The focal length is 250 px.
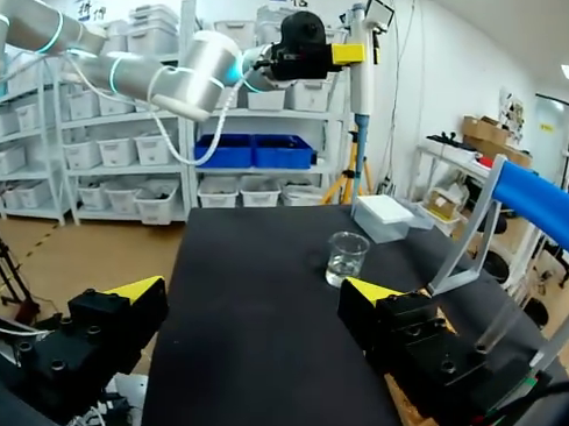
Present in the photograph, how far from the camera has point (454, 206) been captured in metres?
1.881

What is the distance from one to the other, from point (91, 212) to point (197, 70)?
2.089m

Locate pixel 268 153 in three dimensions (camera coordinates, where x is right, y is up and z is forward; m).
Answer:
(-0.110, 0.417, 1.675)

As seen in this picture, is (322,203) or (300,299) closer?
(300,299)

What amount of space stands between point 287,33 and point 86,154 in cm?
194.6

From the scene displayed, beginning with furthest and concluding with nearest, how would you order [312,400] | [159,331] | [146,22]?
1. [146,22]
2. [159,331]
3. [312,400]

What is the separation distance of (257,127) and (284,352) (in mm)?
2111

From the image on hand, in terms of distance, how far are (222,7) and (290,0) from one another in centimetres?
63.0

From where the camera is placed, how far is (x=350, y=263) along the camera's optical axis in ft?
1.269

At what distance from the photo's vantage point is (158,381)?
8.67 inches

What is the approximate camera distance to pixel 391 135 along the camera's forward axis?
2390 mm

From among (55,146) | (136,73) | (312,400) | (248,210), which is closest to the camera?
(312,400)

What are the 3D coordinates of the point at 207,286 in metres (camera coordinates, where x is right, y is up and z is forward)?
(-0.127, -0.128, 0.390)

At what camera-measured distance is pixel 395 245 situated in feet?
1.805

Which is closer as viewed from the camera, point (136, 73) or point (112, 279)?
point (136, 73)

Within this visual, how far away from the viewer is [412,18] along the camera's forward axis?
185.1 centimetres

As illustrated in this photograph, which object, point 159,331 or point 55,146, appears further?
point 55,146

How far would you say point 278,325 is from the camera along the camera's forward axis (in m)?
0.338

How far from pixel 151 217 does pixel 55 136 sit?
5.081 feet

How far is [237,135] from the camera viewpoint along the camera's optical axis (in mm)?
2111

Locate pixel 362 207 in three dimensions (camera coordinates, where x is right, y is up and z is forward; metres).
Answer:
(0.200, 0.011, 0.608)

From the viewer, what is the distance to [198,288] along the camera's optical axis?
38.4cm

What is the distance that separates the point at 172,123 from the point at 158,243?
3.382 feet
